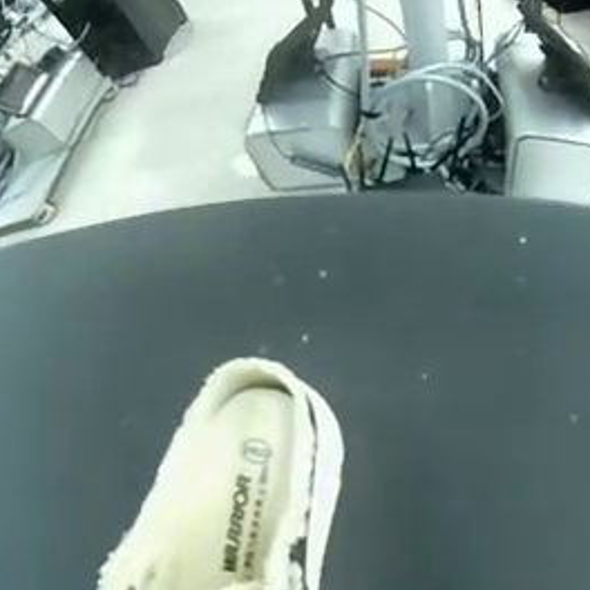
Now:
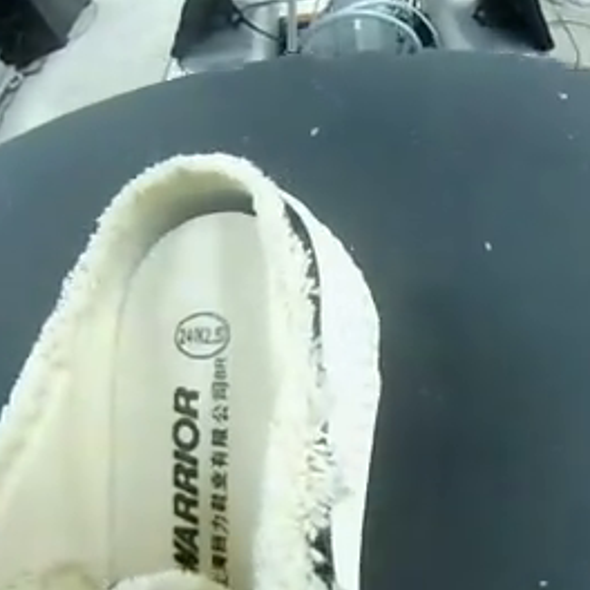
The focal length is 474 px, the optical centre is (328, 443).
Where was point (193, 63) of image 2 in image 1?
[275, 111]
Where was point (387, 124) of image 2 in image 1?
[383, 264]
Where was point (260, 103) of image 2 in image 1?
[297, 236]
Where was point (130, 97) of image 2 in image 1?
[206, 208]
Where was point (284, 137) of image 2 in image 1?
[310, 269]
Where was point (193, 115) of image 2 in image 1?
[250, 237]
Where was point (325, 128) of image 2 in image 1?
[339, 265]
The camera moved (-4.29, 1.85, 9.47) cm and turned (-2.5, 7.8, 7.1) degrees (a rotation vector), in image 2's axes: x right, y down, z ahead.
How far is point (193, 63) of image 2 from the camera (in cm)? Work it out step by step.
Same point in image 1: (275, 111)
Lens distortion: too large to triangulate
Estimated depth ≈ 67.3 cm
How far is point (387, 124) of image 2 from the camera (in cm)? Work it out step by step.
Same point in image 1: (383, 264)
Lens distortion: too large to triangulate
Estimated depth ≈ 16.9 cm
